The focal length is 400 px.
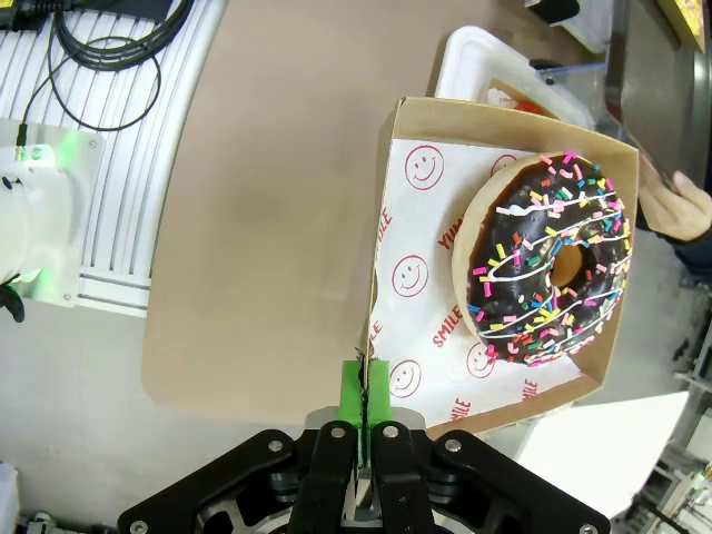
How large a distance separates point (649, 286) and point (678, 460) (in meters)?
2.80

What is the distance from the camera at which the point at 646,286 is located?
7.884 feet

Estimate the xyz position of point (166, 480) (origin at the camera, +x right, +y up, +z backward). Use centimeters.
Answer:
(-80.1, -85.4, -141.9)

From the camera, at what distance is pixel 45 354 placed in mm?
1123

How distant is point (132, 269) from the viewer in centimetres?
50.4

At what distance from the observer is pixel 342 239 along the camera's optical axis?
1.489 feet

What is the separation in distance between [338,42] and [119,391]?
1395 millimetres

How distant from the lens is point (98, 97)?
42.4 cm

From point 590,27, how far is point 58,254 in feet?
2.91

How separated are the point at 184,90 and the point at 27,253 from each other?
0.29 metres

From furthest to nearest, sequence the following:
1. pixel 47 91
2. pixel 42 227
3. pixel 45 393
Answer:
pixel 45 393, pixel 47 91, pixel 42 227

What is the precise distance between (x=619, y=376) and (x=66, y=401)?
3381mm

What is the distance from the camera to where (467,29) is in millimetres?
415

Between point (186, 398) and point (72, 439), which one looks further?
point (72, 439)

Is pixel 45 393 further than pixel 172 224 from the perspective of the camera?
Yes

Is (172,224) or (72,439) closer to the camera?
(172,224)

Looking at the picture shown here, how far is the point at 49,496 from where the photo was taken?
121.2 centimetres

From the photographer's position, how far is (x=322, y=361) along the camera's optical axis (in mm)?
483

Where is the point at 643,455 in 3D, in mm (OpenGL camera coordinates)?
(1103, -685, -1160)

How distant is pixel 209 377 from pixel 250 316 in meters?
0.09

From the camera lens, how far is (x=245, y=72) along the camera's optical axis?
1.202 ft

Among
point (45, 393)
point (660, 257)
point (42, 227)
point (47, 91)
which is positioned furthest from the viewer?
point (660, 257)

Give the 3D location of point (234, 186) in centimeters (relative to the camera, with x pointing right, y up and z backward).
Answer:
(-12.5, 9.3, -39.5)
